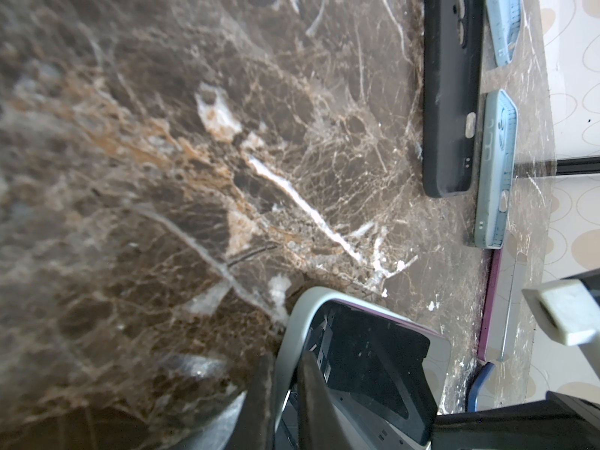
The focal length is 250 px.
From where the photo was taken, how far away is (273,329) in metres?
0.101

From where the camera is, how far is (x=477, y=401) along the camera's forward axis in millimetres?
277

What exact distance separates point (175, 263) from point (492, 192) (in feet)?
1.079

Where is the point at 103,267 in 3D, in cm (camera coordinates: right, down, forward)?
(-5.1, 1.0, 6.2)

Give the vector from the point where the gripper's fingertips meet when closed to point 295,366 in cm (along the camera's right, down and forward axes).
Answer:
(0.5, 0.0, 0.3)

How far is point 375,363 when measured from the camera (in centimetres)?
13.1

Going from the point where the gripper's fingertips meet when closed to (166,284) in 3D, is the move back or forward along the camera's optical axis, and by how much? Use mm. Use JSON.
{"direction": "back", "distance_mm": 21}

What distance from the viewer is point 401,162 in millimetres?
159

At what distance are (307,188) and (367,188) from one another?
4.4cm

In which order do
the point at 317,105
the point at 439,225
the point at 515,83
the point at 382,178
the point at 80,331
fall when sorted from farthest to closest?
the point at 515,83 → the point at 439,225 → the point at 382,178 → the point at 317,105 → the point at 80,331

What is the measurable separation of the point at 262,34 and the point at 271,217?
6.1 cm

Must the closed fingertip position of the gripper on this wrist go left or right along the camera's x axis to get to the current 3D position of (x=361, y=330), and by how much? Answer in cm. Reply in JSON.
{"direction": "right", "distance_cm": 3.5}

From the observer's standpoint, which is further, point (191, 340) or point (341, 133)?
point (341, 133)

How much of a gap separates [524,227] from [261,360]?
0.525 m

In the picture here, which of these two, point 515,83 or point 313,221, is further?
point 515,83

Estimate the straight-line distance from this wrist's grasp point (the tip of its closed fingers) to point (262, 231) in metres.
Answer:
0.049

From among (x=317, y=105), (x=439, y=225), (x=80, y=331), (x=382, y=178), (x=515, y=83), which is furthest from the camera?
(x=515, y=83)

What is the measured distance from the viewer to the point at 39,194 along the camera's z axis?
0.053 meters

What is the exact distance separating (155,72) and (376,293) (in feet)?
0.461

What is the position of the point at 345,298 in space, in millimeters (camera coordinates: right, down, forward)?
(21, 32, 119)

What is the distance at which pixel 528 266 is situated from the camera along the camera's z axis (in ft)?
1.624

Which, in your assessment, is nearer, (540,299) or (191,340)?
(191,340)

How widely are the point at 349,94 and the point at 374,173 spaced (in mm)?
41

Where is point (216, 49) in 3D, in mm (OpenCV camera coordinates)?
(-27, -52, 78)

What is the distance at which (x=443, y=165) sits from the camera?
19.2 centimetres

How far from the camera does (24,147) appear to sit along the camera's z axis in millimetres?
51

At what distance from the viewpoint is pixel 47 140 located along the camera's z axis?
0.054m
